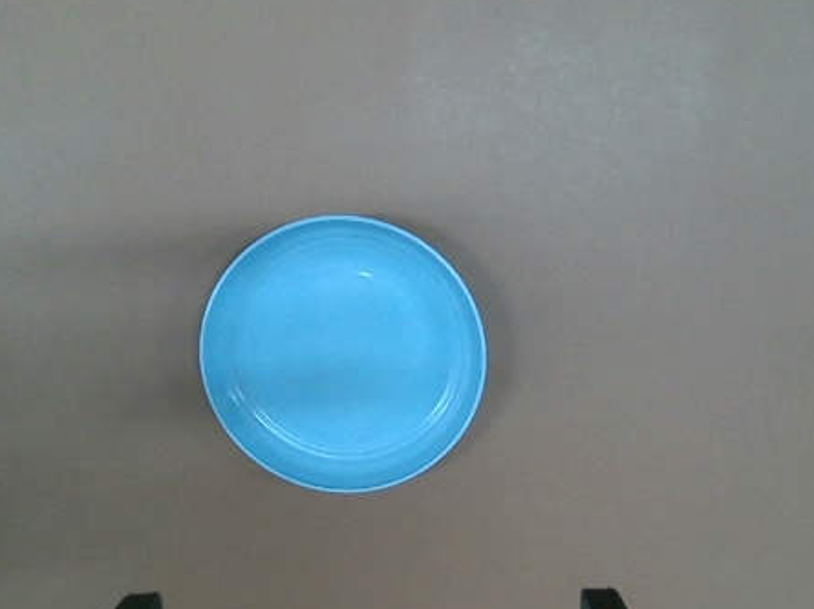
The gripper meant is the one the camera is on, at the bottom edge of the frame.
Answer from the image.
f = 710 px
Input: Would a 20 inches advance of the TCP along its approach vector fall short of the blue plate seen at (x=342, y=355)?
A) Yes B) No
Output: B
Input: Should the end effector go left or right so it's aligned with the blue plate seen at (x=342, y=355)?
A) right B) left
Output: B
